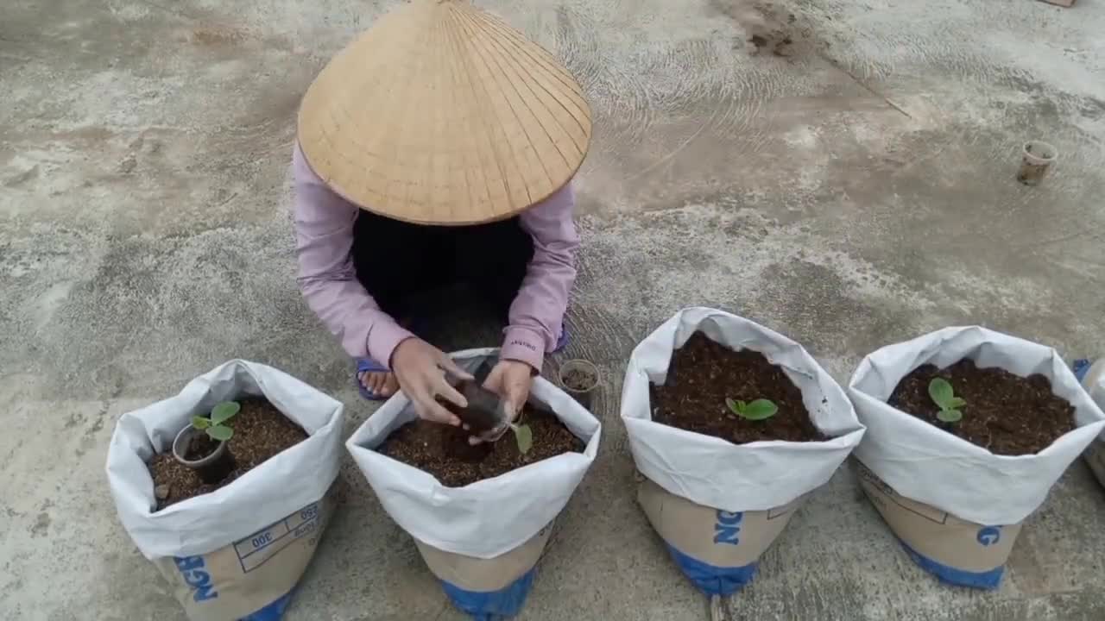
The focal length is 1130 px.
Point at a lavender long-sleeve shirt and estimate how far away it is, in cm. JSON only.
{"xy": [382, 329], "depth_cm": 167.9}
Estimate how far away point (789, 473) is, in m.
1.59
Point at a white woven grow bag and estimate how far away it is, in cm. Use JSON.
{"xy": [721, 472], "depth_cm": 158.5}
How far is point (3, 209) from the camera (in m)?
2.35
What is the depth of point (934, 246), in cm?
233.6
